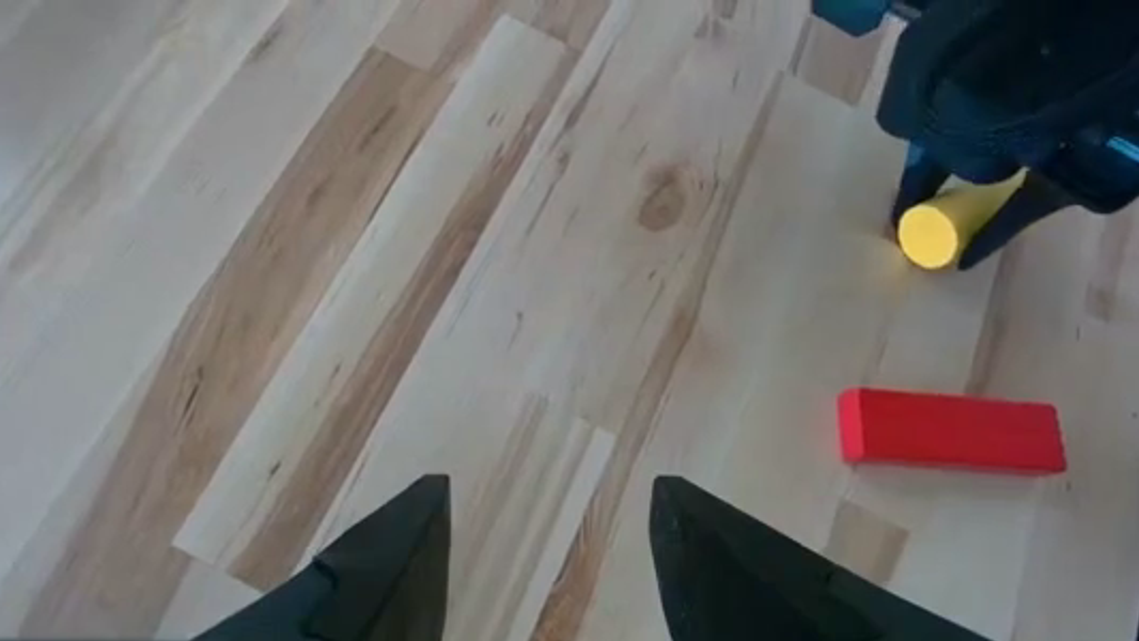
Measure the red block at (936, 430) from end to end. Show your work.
Real size ≈ 9.2 cm
Opposite edges: (841, 424), (1060, 439)
Size in the image = √((1060 - 841)² + (439 - 424)²) = 220 px
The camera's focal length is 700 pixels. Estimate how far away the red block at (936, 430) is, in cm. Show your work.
Distance = focal length · real size / size in the image = 700 · 9.2 / 220 = 29.3 cm
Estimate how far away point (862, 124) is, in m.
0.339
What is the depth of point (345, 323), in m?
0.281
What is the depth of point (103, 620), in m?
0.241
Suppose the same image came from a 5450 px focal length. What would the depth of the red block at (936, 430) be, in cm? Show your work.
Distance = focal length · real size / size in the image = 5450 · 9.2 / 220 = 227.9 cm
